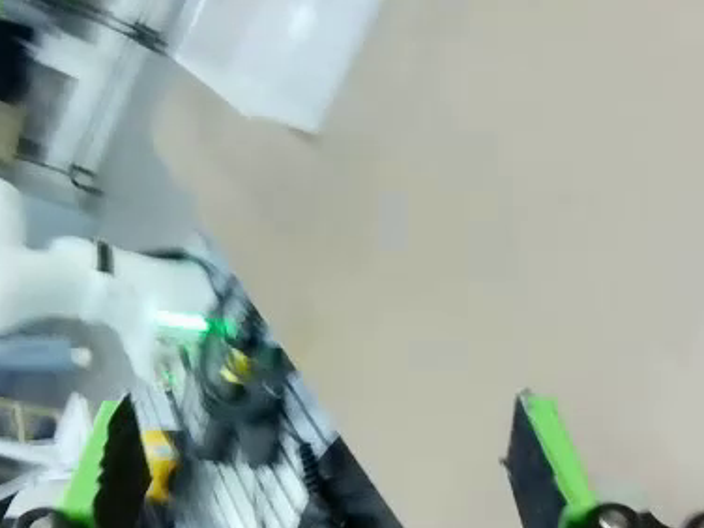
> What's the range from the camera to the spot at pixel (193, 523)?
roughly 90.7 centimeters
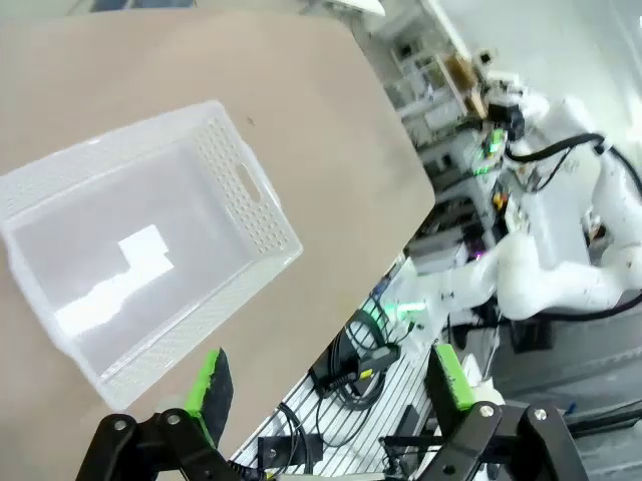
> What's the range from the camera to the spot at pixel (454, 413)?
roughly 10.2 centimeters
